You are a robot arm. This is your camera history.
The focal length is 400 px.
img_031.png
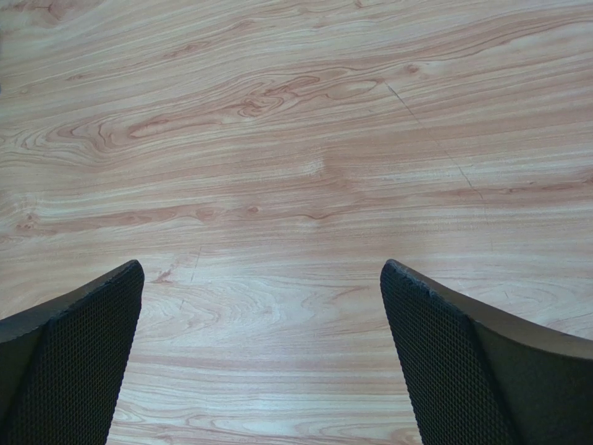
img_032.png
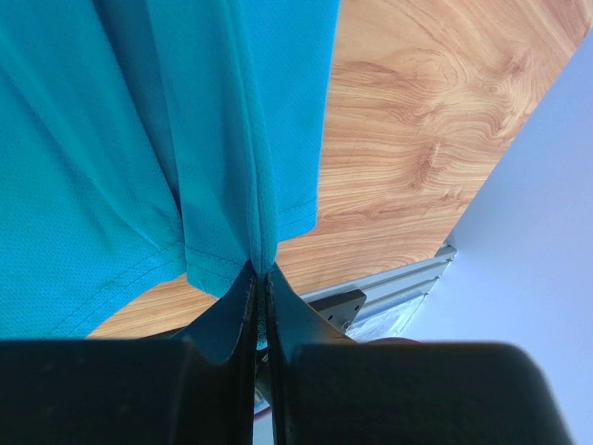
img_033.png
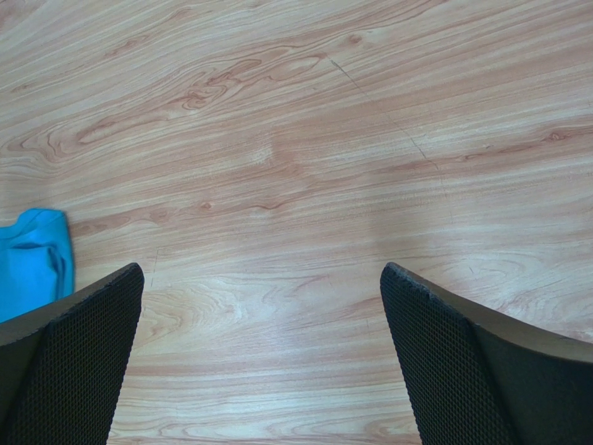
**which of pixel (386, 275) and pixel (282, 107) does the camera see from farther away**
pixel (282, 107)

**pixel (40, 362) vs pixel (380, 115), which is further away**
pixel (380, 115)

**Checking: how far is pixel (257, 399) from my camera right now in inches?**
12.3

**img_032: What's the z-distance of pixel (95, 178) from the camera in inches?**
5.4

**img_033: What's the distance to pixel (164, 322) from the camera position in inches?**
13.5

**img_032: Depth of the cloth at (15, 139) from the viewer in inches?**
4.6

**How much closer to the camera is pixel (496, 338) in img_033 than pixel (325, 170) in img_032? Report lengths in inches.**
5.9

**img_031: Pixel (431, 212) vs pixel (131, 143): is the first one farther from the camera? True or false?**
False.

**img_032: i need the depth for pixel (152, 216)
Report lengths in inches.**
6.4

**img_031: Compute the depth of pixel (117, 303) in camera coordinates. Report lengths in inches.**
4.8

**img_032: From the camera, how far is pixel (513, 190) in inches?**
18.6

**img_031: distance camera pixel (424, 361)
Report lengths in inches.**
4.5

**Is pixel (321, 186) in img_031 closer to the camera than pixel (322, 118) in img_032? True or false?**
False.

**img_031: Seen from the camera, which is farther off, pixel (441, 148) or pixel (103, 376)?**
pixel (441, 148)

